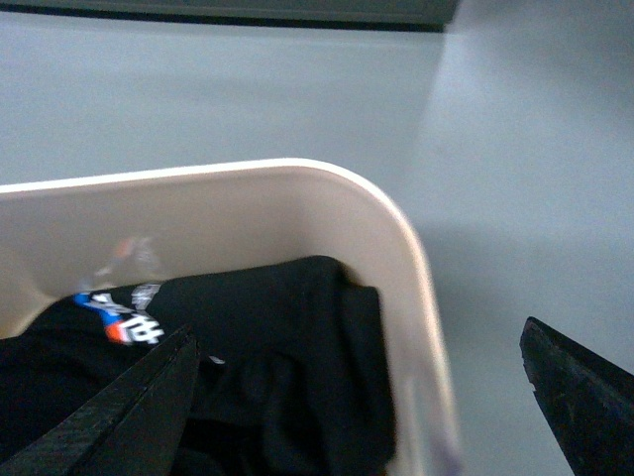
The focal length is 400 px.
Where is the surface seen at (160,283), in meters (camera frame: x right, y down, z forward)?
(-0.114, 0.029, 0.288)

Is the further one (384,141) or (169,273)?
(384,141)

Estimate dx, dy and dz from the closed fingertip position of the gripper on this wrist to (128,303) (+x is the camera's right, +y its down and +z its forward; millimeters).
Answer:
(-148, 23, 191)

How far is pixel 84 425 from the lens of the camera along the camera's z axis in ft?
0.220

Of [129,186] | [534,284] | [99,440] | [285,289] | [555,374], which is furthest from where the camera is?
[534,284]

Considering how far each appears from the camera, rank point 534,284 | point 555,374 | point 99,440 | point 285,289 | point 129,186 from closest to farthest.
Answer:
point 99,440 → point 555,374 → point 129,186 → point 285,289 → point 534,284

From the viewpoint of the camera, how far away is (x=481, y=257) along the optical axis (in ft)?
1.227

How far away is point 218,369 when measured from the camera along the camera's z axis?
0.273 m

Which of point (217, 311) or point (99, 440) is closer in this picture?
point (99, 440)

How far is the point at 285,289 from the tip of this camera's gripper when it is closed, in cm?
16.5

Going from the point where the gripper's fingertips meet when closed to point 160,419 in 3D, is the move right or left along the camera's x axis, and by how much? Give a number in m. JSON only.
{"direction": "left", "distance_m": 0.040}

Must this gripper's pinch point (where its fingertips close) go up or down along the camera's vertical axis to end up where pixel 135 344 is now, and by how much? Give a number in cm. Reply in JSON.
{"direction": "down", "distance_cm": 5.3}

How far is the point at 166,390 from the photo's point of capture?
8.3 centimetres

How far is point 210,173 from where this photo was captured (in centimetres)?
17.2

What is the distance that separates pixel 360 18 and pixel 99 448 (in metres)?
0.499

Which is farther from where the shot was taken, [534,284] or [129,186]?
[534,284]

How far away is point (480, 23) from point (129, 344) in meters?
0.500

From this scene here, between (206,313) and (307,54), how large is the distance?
338 millimetres

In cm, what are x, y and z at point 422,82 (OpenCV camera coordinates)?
(11.8, -18.0, 44.1)

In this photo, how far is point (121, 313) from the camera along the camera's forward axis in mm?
294

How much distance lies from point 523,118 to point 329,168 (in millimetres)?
347

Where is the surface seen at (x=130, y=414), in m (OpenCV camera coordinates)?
(-0.034, 0.031, 0.070)

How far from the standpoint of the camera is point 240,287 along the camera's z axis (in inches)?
10.57

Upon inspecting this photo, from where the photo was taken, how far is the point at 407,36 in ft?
1.513

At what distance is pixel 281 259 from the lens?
270 mm

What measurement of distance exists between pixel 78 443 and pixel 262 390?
0.205 m

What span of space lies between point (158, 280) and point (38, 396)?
0.377 feet
